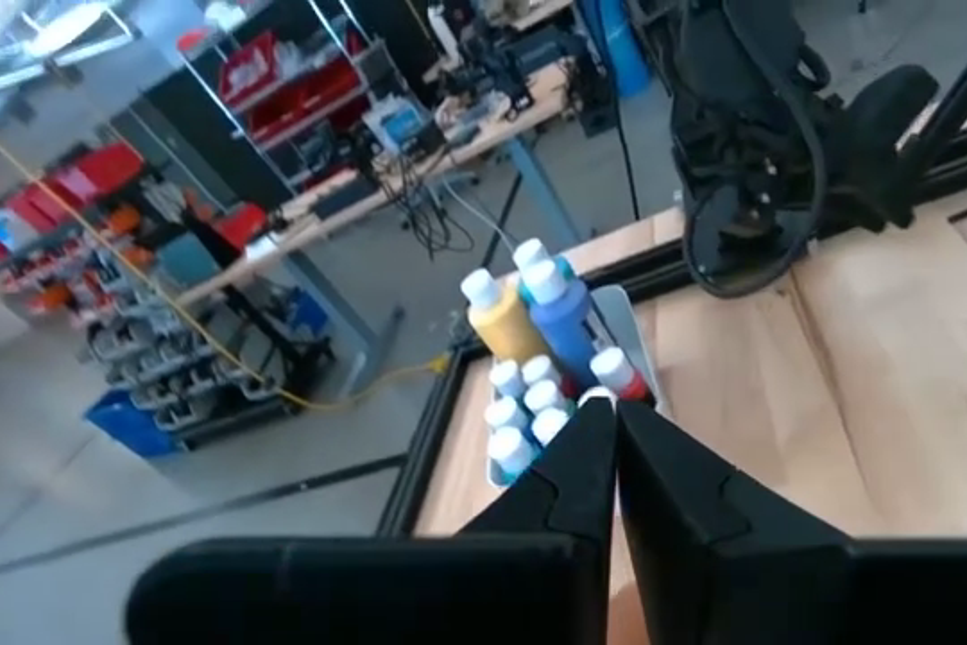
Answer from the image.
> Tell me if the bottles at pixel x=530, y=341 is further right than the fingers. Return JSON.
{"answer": false}
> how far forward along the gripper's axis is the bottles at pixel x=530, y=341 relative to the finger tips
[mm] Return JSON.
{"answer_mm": 351}
